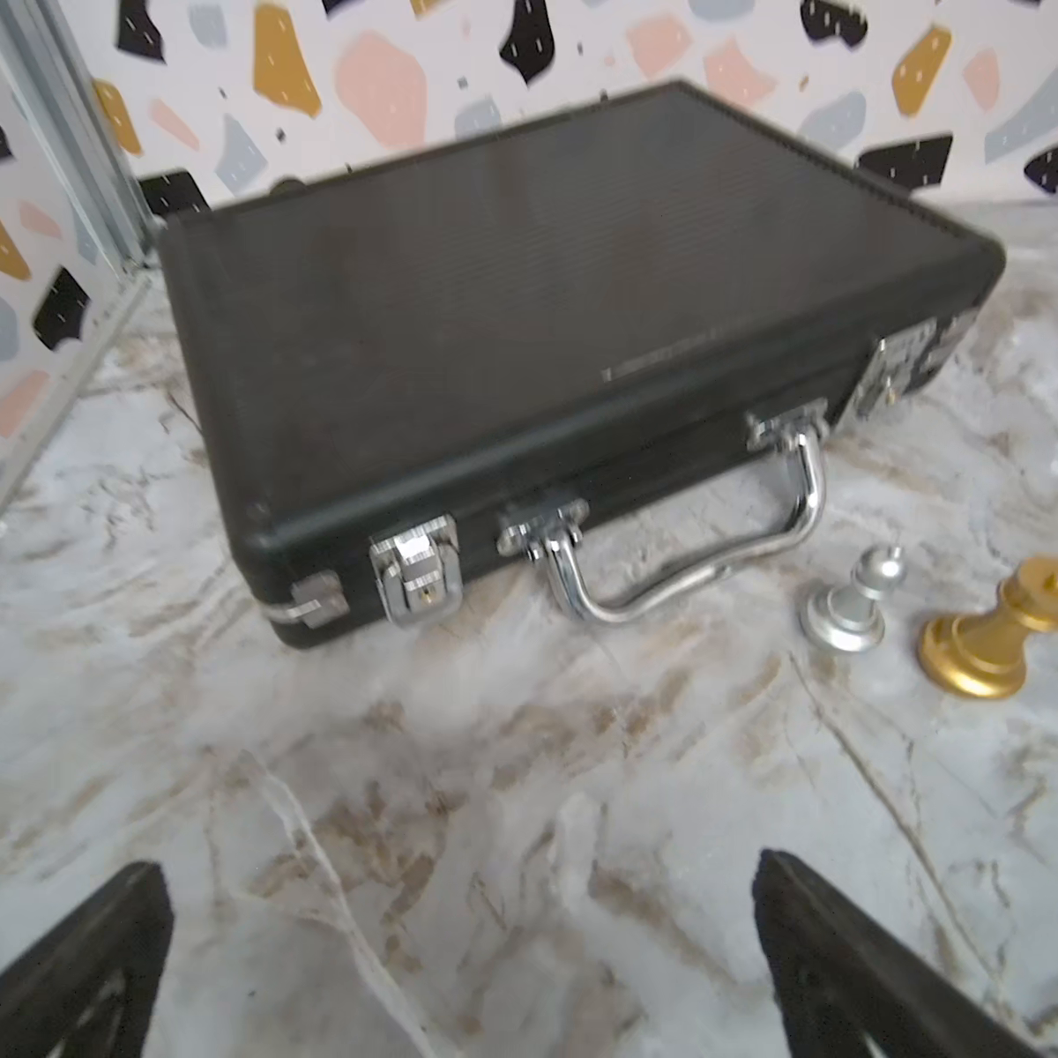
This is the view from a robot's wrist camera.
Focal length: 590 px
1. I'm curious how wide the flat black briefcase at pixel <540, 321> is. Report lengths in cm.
~29.1 cm
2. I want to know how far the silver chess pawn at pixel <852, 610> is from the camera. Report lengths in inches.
~7.7 in
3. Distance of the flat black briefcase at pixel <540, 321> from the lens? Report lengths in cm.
~21.1 cm
